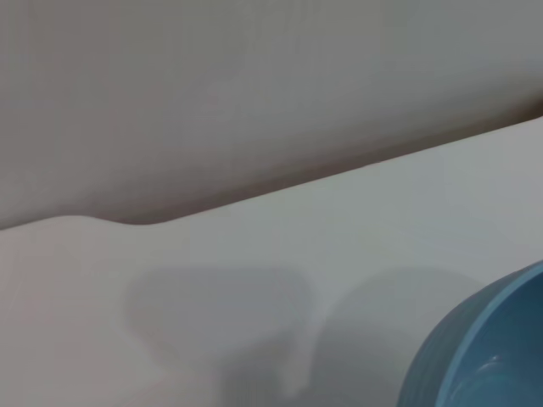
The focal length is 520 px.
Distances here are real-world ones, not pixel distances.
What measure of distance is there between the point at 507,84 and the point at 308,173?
0.545ft

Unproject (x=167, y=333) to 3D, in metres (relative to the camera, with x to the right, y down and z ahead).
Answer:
(-0.052, 0.068, 0.274)

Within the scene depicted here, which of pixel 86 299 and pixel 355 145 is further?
pixel 355 145

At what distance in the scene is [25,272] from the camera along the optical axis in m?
0.288

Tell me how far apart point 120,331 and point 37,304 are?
0.156 ft

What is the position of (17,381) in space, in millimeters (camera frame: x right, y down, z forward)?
(-121, 86, 255)

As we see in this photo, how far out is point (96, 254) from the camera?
0.296 meters

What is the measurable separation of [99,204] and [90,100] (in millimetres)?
90

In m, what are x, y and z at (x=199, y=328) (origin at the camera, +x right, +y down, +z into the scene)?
(-0.035, 0.066, 0.278)

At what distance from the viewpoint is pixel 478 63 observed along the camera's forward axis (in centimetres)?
35.8

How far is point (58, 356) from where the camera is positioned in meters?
0.263

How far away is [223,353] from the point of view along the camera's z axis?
0.271m

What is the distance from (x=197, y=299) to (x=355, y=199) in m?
0.121

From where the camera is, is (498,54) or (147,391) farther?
(498,54)

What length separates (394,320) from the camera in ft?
0.953

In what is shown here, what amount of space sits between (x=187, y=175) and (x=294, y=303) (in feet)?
0.378

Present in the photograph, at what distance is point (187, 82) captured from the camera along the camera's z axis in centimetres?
28.0

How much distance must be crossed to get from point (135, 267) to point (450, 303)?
0.182m

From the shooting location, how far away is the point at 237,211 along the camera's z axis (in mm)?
322

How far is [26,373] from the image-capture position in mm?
258
